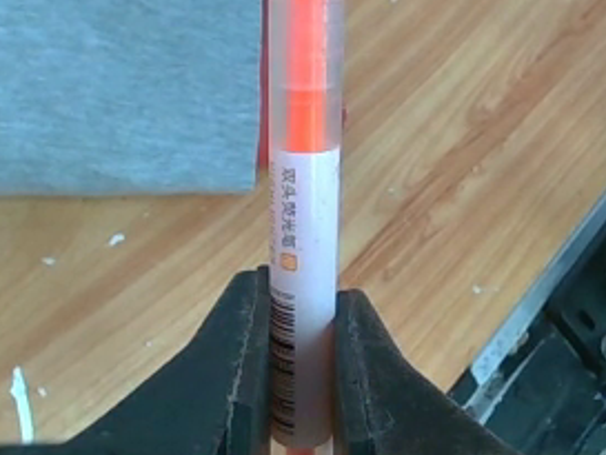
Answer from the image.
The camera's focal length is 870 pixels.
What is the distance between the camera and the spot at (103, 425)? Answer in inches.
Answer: 3.5 in
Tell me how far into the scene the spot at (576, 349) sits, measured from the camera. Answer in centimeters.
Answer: 40.5 cm
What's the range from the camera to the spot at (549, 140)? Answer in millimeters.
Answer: 439 mm
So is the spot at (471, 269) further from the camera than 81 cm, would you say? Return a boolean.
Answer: false
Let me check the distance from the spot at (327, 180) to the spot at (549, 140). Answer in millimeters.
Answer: 345 mm
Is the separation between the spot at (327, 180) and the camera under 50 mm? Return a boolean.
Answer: false
